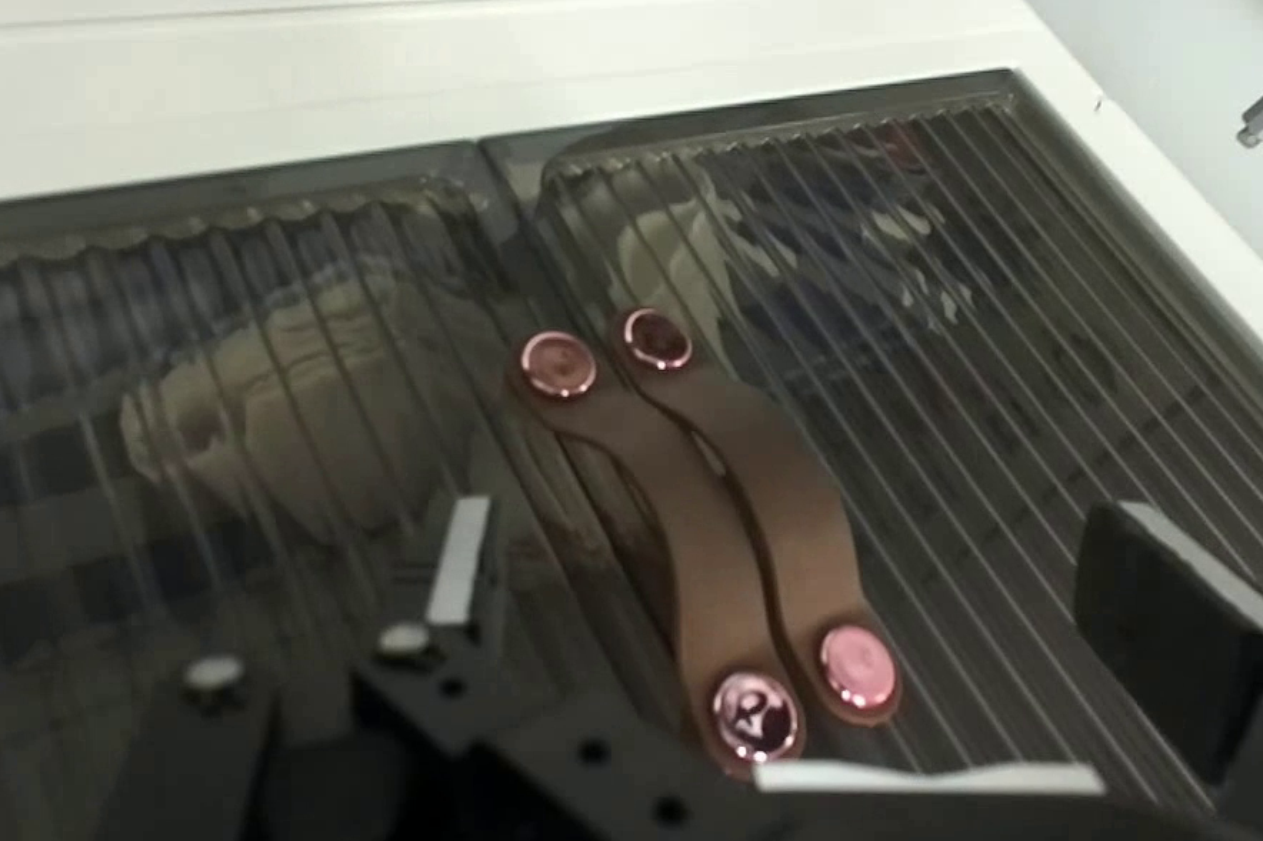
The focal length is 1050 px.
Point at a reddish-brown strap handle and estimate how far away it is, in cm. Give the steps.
Position in the image: (743, 707)
Endpoints: (563, 333), (788, 756)
Span in pixels = √((788 - 563)² + (756 - 333)²) = 479 px
Actual span ≈ 9.3 cm
Depth = focal length × actual span / span in pixels = 1050 × 9.3 / 479 = 20.4 cm
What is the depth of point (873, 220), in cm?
28.4
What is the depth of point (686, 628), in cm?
18.8
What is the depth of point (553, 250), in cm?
24.1
